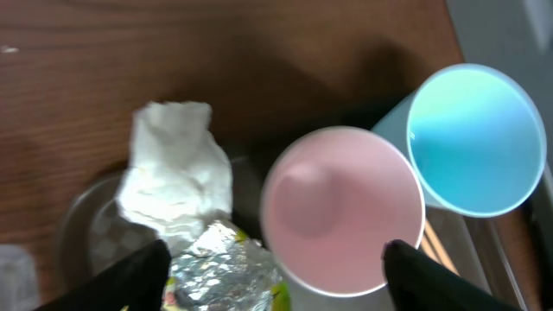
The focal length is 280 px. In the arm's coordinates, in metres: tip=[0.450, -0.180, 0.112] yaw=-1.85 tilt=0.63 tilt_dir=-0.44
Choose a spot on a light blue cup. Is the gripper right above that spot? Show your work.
Light blue cup: pixel (463, 126)
Going straight down, the gripper lands at: (269, 243)
Error right in the picture ≈ 0.122 m
Error up in the picture ≈ 0.064 m
Picture right, in the arm's axes = (cos(yaw), sin(yaw)) = (cos(-1.85), sin(-1.85)) = (-0.276, -0.961)
Picture up, in the arm's axes = (-sin(yaw), cos(yaw)) = (0.961, -0.276)
Move = error right × picture right + error up × picture up = 0.122 × (-0.276, -0.961) + 0.064 × (0.961, -0.276) = (0.028, -0.135) m
Goal = tip + move = (0.450, -0.180) + (0.028, -0.135) = (0.478, -0.315) m
Length of the move = √(0.028² + (-0.135)²) = 0.138 m
Lined up (within 0.02 m)? 0.138 ≥ 0.02, so no
